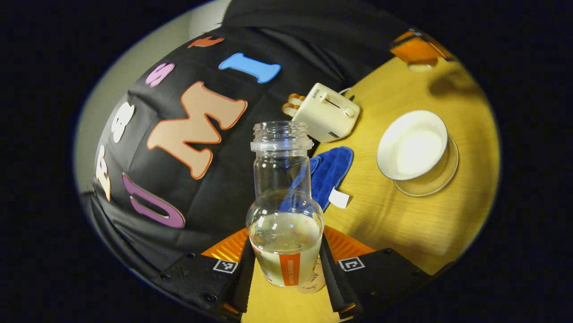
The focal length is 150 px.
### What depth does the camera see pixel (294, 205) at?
about 93mm

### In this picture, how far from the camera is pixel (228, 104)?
about 459mm

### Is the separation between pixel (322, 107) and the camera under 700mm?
yes

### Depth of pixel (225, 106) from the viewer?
about 457mm

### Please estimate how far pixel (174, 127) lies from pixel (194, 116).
about 96mm

